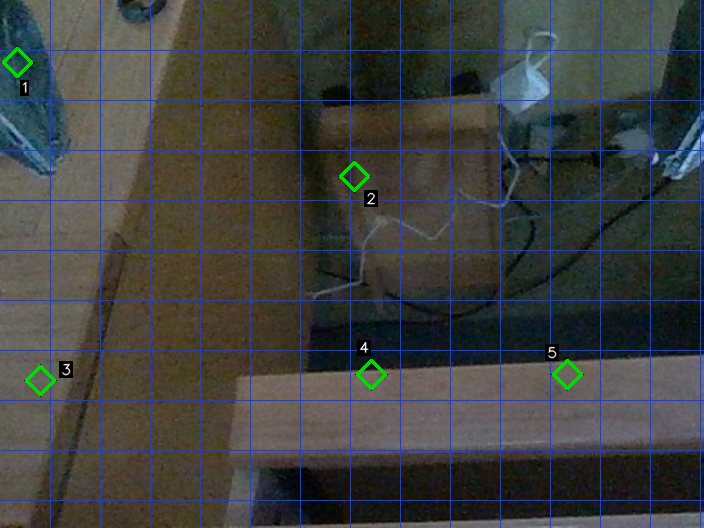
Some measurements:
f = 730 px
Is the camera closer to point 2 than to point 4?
no
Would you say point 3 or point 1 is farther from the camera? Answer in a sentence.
Looking at point 3 and point 1, the one further back is point 3.
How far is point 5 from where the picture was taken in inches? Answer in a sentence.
The scene depth at point 5 is 13.9 inches.
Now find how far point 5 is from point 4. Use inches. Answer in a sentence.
From point 4 to point 5 it is 3.9 inches.
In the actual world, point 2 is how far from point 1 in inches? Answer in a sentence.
Point 2 and point 1 sit about 40.2 inches from each other.
